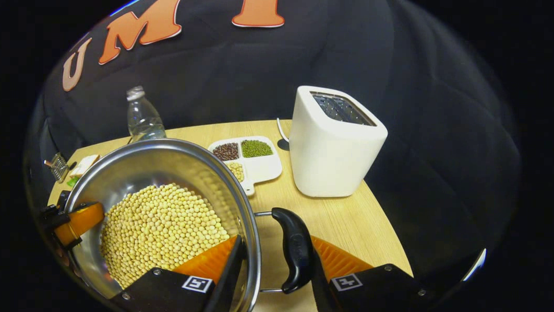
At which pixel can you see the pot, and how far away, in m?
[159,166], 0.195 m

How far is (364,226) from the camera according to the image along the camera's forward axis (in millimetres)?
236

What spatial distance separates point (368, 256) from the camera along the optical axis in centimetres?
18.7

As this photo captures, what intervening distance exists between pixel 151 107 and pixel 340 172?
13.26 inches

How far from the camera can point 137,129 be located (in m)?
0.202

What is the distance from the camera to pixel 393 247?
19.2 centimetres

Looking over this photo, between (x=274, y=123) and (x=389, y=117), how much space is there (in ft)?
1.482

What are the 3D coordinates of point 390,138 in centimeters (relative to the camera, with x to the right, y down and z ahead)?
(45.0, -8.4, 54.6)

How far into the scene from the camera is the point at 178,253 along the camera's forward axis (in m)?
0.134

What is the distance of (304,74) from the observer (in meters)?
0.537

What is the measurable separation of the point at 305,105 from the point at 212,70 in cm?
40.1

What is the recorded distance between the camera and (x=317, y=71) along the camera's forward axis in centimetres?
53.0

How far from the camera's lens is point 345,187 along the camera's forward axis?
0.262 metres

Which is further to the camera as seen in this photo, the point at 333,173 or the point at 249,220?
the point at 333,173

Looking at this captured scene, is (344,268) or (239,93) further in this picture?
(239,93)

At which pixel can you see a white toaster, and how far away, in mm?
(334, 146), 214 mm

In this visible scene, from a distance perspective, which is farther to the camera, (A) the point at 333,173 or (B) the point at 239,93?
(B) the point at 239,93

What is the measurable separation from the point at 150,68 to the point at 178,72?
114 millimetres

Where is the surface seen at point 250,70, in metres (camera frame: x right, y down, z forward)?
(-0.087, -0.330, 0.496)

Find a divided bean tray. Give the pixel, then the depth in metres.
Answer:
(261, 169), 0.339 metres
